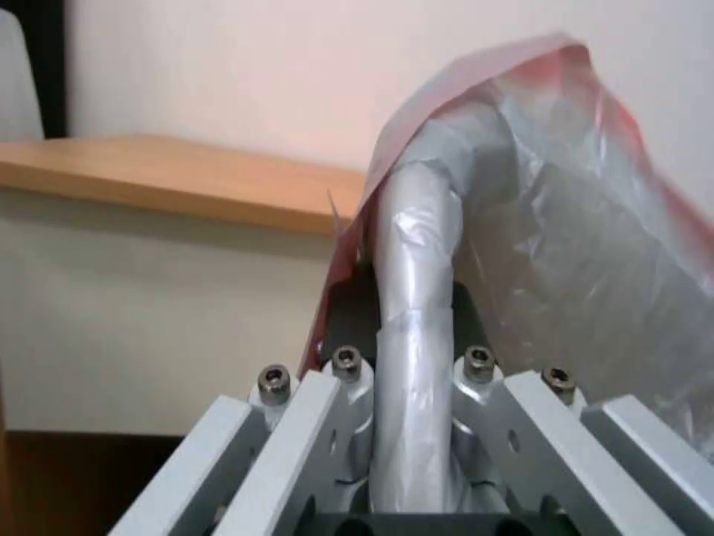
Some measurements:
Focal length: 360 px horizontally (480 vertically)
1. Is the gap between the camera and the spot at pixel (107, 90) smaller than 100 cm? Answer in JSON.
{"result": true}
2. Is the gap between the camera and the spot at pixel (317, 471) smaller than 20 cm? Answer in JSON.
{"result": true}
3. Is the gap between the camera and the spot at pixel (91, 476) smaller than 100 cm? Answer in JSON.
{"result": true}
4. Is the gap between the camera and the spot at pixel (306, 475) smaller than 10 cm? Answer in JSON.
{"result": true}
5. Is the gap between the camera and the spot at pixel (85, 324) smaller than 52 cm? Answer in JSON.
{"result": true}
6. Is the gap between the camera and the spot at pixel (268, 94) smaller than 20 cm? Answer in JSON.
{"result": false}
